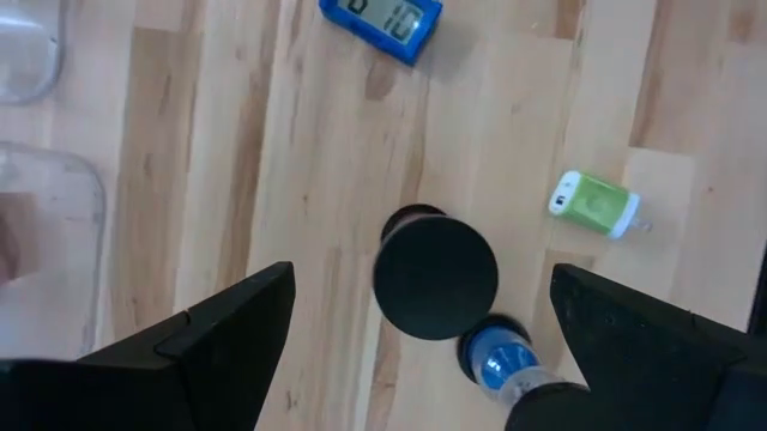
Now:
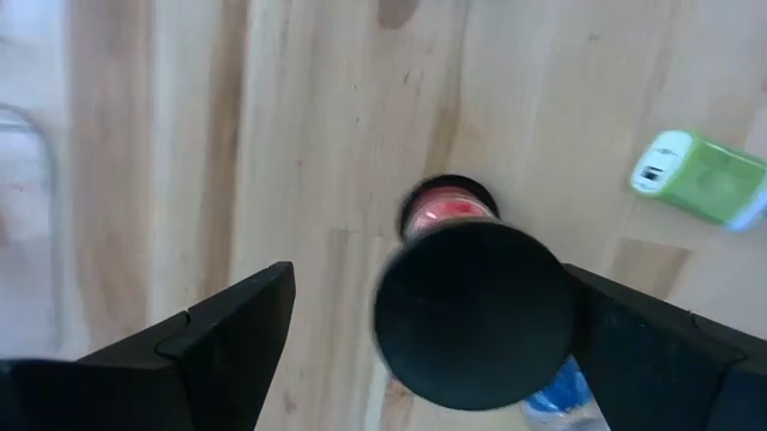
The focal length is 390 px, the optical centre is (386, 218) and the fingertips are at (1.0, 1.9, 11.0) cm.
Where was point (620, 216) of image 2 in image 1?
[543, 233]
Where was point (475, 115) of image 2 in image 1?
[435, 161]
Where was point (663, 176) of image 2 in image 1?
[566, 201]
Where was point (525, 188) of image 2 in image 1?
[474, 213]
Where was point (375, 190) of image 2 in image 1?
[362, 218]
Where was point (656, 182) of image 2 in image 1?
[562, 205]
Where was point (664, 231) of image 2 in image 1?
[574, 243]
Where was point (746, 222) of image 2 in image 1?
[620, 229]
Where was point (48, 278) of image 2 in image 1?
[86, 294]
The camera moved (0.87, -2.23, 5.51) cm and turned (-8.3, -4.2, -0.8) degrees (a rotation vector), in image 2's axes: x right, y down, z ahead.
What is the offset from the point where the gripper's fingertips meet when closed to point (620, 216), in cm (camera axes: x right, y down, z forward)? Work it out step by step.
In image 1: (543, 233)
Lens distortion: small
Corrected for the turn = (543, 233) rotated by (8.3, 4.2, 0.8) degrees = (578, 178)
Parallax in x = 578 - 620 = -42 px
Pixels from centre = 578 - 386 = 192 px
Depth = (focal length * move right - pixels from centre * move ahead) / parallax = (390 * 0.87 - 192 * 5.51) / (-42) = (339.3 - 1057.92) / (-42) = -718.62 / (-42) = 17.1 cm
Right of the camera = (x - centre x) * depth / focal length = (620 - 386) * 17.1 / 390 = 10.3 cm
Down from the camera = (y - centre y) * depth / focal length = (216 - 218) * 17.1 / 390 = -0.1 cm
From the fingertips = (right, down, depth) - fingertips = (10.3, -0.1, 17.1) - (1.0, 1.9, 11.0) = (9.3, -2.0, 6.1) cm
Would the fingertips close on that exact spot? no
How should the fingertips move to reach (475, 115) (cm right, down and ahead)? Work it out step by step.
In image 1: (435, 161)
Lens distortion: small
Corrected for the turn = (435, 161) rotated by (8.3, 4.2, 0.8) degrees = (468, 101)
Parallax in y = 101 - 115 = -14 px
Pixels from centre = 101 - 218 = -117 px
Depth = (focal length * move down - pixels from centre * move ahead) / parallax = (390 * (-2.23) - (-117) * 5.51) / (-14) = (-869.7 - (-644.67)) / (-14) = -225.03 / (-14) = 16.1 cm
Right of the camera = (x - centre x) * depth / focal length = (475 - 386) * 16.1 / 390 = 3.7 cm
Down from the camera = (y - centre y) * depth / focal length = (115 - 218) * 16.1 / 390 = -4.3 cm
From the fingertips = (right, down, depth) - fingertips = (3.7, -4.3, 16.1) - (1.0, 1.9, 11.0) = (2.7, -6.2, 5.1) cm
Would the fingertips close on that exact spot? no
